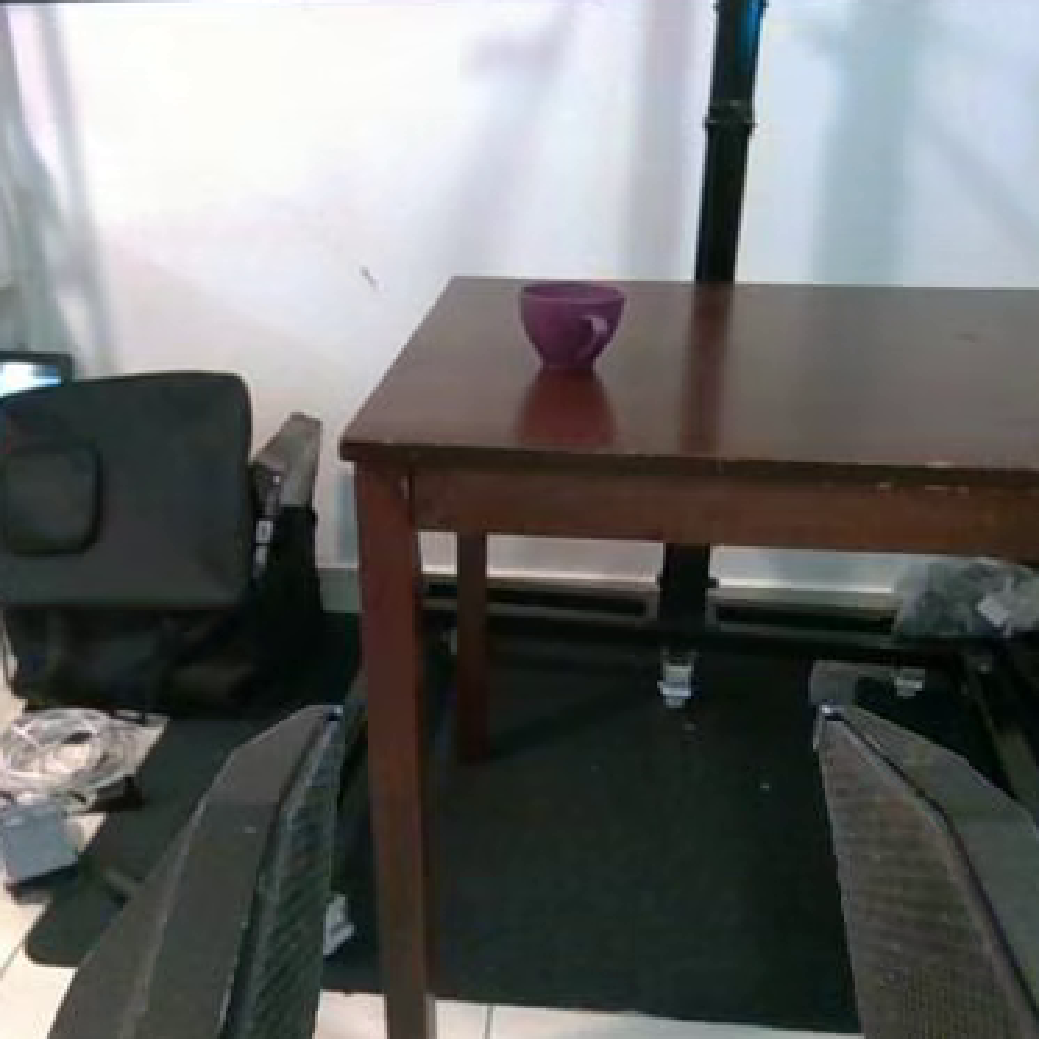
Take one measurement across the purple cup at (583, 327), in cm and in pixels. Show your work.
Actual size ≈ 7.4 cm
Edge pixels: (525, 327), (616, 327)
Size in pixels = 616 - 525 = 91 px
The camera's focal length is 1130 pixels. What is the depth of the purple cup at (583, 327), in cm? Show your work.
Distance from the camera = focal length × actual size / size in pixels = 1130 × 7.4 / 91 = 91.9 cm
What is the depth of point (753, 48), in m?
1.264
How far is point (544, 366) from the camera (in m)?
0.915
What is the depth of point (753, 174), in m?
1.513
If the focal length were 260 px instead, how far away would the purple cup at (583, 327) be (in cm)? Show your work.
Distance from the camera = focal length × actual size / size in pixels = 260 × 7.4 / 91 = 21.1 cm
